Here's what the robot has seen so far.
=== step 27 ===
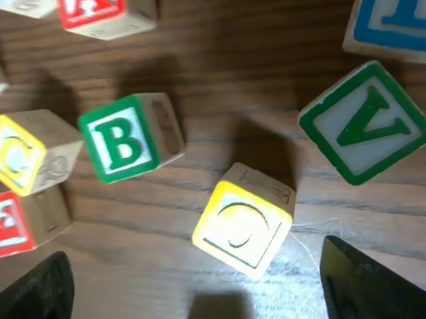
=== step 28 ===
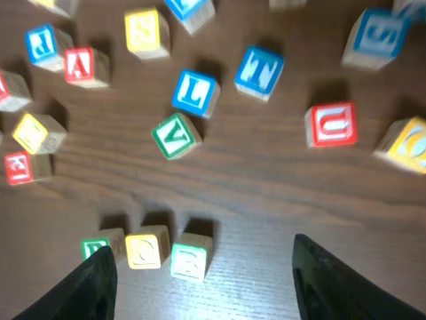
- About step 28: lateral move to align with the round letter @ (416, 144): Right 15.4 cm
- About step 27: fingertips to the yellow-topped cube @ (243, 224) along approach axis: 2.9 cm
